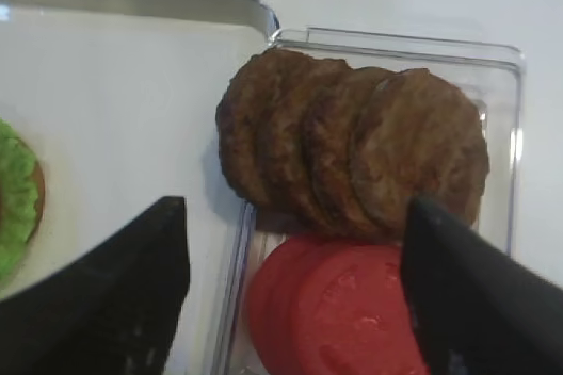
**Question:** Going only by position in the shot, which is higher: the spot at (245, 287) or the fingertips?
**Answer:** the fingertips

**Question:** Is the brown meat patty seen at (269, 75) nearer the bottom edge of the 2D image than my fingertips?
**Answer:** no

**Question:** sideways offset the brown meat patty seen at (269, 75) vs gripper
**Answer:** left: 1.3 centimetres

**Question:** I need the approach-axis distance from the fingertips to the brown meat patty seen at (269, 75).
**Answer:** 14.4 centimetres

